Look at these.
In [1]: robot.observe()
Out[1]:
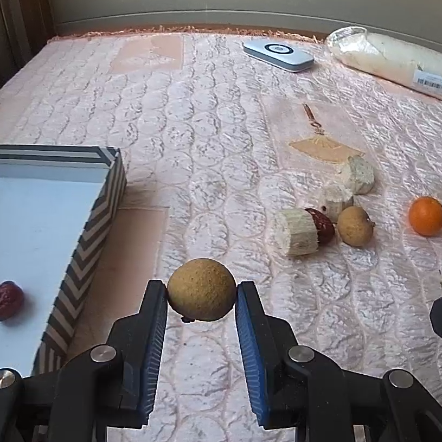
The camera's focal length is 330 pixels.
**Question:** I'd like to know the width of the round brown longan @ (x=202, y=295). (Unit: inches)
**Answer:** 1.0 inches

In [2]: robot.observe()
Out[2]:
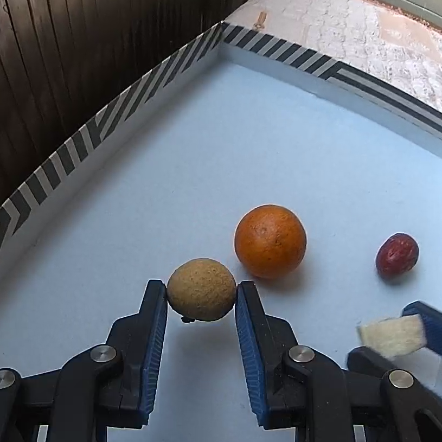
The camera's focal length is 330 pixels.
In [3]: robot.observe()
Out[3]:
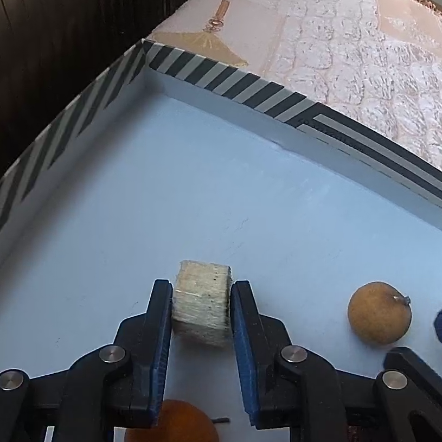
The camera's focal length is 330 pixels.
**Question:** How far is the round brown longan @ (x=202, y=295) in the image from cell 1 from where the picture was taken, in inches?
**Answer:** 4.4 inches

